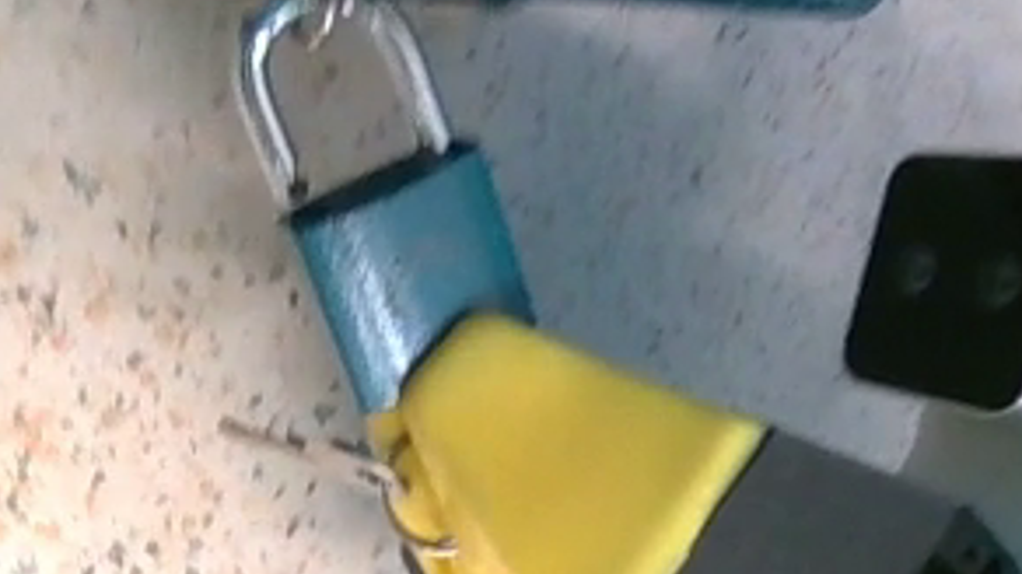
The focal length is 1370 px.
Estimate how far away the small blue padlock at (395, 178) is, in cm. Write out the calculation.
True size ≈ 2.3 cm
Edges: (285, 223), (473, 147)
Size in the image = √((473 − 285)² + (223 − 147)²) = 203 px
Depth = focal length × true size ÷ size in the image = 1370 × 2.3 ÷ 203 = 15.5 cm
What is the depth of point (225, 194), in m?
0.20
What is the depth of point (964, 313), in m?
0.22
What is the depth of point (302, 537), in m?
0.22
